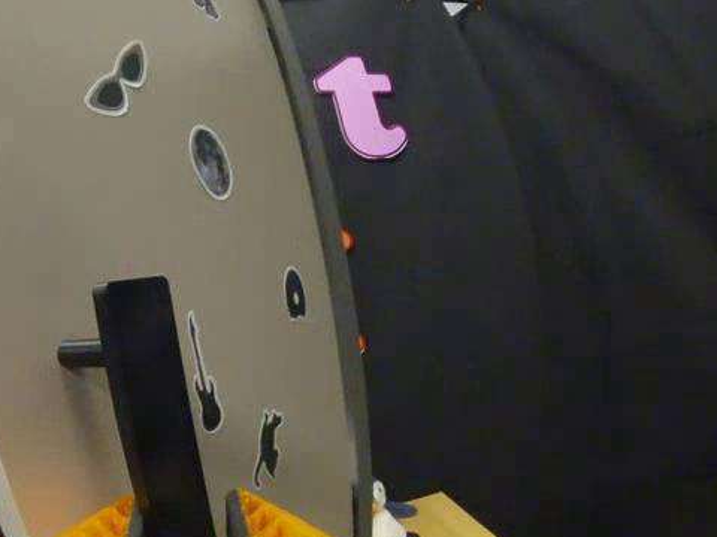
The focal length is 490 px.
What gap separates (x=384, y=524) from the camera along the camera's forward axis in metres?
0.609

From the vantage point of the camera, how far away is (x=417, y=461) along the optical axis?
3.031 ft

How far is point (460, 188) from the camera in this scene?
3.271 ft

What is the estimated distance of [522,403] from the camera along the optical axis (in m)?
0.980

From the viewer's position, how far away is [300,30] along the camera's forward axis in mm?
948

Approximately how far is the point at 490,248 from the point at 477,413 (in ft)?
1.250

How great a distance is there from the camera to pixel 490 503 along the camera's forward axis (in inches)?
37.33

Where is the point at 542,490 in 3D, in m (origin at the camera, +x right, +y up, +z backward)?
(0.472, -0.551, -0.972)

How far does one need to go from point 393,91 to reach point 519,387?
74.0 centimetres

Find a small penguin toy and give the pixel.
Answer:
[389,528]

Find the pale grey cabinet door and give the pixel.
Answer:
(63, 228)

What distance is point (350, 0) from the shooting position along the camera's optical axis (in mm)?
992

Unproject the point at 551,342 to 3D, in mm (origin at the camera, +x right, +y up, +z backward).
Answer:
(445, -175, -1031)

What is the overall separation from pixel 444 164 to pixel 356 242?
27.7 cm

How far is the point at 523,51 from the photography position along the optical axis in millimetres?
1023

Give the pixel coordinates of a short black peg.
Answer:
(78,351)

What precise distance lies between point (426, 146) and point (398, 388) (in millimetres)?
548
